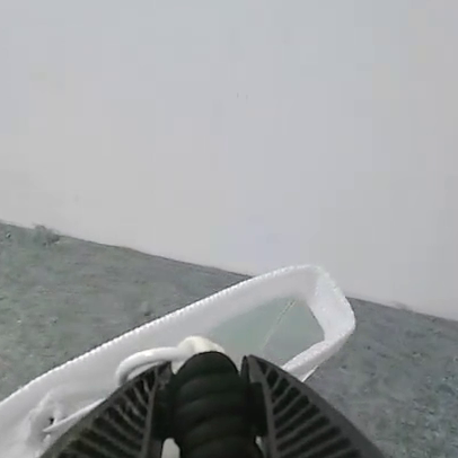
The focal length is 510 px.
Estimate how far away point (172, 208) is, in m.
0.52
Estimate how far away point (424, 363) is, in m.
0.41
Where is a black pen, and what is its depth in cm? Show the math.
Position in the image: (212, 441)
Endpoints: (175, 443), (256, 437)
Apparent span = √((256 - 175)² + (443 - 437)²) = 81 px
Real span ≈ 1.7 cm
Distance = focal length · real span / apparent span = 510 · 1.7 / 81 = 10.7 cm
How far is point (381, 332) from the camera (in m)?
0.45
